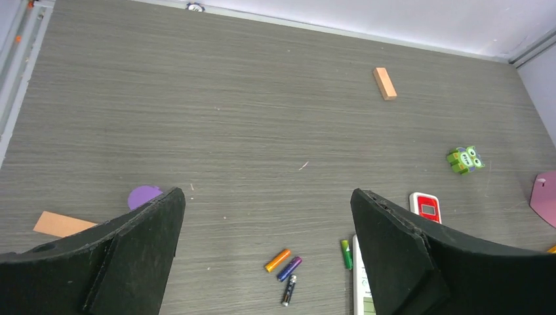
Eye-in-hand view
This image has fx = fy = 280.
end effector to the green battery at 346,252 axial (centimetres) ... 8.9
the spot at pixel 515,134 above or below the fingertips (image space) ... above
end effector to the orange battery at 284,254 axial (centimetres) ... 7.7
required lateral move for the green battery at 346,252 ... right
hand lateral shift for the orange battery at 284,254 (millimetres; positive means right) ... +13
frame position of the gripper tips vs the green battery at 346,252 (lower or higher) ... higher
